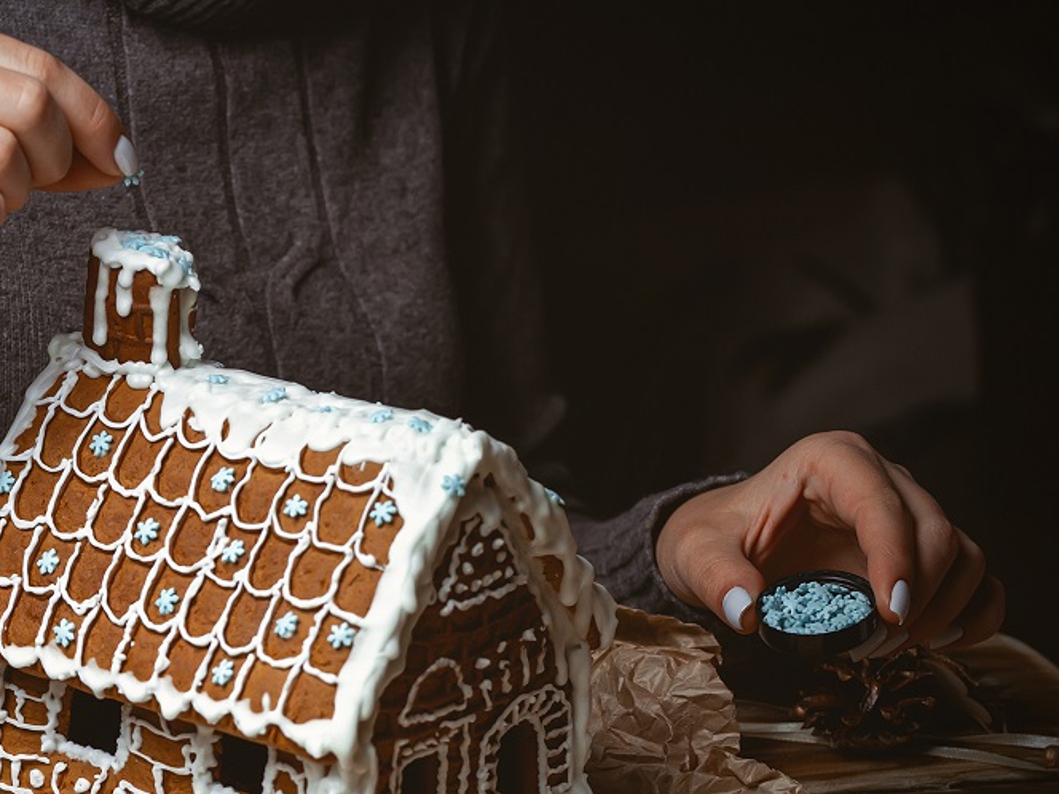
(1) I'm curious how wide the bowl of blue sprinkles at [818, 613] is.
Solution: About 4.7 cm across.
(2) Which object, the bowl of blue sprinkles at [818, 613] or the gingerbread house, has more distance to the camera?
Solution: The bowl of blue sprinkles lies farther out.
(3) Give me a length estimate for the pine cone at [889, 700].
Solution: It's about 7.8 cm long.
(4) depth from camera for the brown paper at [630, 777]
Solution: 94.2 cm.
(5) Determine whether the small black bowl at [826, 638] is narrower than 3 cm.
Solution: no
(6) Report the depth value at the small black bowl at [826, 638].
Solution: 95.9 cm or so.
